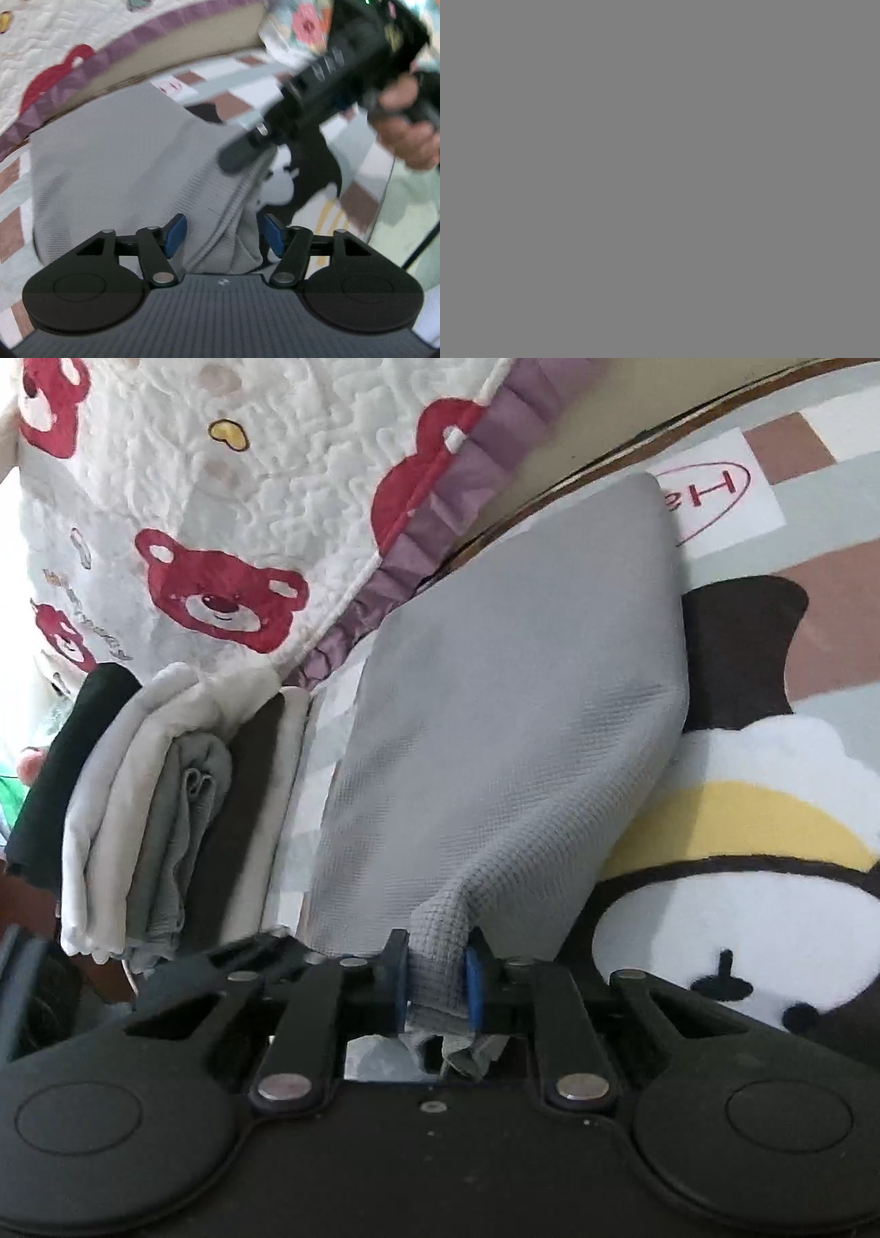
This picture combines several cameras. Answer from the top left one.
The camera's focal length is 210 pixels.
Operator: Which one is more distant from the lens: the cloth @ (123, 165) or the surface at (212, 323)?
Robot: the cloth @ (123, 165)
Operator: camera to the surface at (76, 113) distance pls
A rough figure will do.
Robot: 32cm
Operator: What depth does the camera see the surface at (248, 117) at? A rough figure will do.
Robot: 32cm
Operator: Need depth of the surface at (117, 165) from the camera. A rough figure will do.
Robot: 24cm
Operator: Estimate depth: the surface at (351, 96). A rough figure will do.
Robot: 9cm
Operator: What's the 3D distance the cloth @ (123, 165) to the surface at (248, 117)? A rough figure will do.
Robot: 20cm
